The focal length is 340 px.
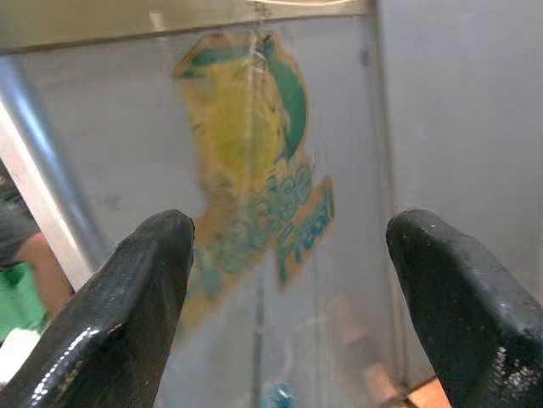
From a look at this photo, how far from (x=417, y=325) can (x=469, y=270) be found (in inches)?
1.04

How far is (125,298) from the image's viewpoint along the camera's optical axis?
61 millimetres

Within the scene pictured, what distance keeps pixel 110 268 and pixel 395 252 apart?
0.07 meters

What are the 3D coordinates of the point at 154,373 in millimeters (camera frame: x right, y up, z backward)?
(-24, -36, -72)

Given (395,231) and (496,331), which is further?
(395,231)

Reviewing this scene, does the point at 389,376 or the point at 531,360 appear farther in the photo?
the point at 389,376

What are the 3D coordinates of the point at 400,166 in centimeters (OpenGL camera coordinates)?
(22.3, 5.9, -58.0)

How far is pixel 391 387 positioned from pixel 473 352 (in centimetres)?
86.7

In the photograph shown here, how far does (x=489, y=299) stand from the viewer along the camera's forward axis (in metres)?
0.06

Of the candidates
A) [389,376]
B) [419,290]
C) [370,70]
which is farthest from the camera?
[389,376]

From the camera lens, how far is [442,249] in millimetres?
73

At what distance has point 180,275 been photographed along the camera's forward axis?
89 mm

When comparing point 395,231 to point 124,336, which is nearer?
point 124,336

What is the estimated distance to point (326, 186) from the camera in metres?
0.52

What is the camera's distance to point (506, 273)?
6.4 cm

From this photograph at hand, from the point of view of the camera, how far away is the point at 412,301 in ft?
0.28

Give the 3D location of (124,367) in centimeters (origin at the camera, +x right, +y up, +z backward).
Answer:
(-2.5, -2.9, -6.0)

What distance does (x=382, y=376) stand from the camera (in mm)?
772

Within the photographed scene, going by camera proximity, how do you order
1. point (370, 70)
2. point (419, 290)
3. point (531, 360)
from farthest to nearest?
point (370, 70) > point (419, 290) > point (531, 360)

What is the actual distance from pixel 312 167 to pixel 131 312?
448mm

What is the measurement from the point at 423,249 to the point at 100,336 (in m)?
0.07

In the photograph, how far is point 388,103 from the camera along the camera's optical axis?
540 mm
